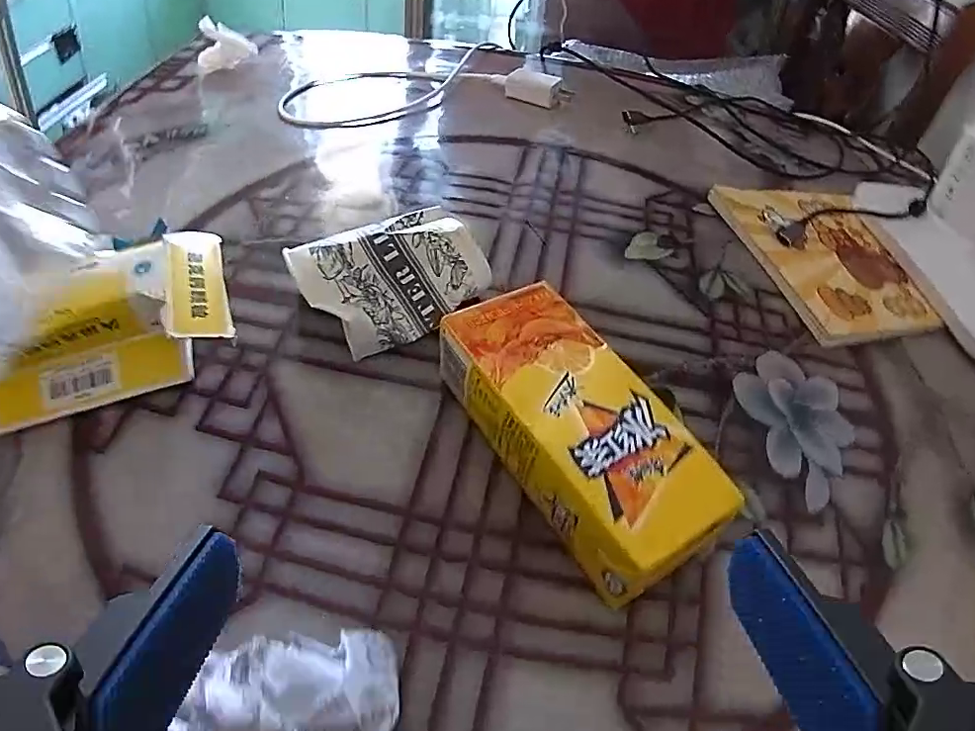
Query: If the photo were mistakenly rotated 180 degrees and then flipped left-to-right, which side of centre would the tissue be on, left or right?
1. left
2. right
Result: 1. left
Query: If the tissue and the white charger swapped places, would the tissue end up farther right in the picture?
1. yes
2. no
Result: 1. yes
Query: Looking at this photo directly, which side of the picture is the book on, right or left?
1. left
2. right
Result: 2. right
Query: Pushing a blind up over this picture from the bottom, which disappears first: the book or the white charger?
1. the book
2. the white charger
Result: 1. the book
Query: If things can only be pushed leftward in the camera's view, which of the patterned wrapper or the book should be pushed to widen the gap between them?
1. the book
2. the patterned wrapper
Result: 2. the patterned wrapper
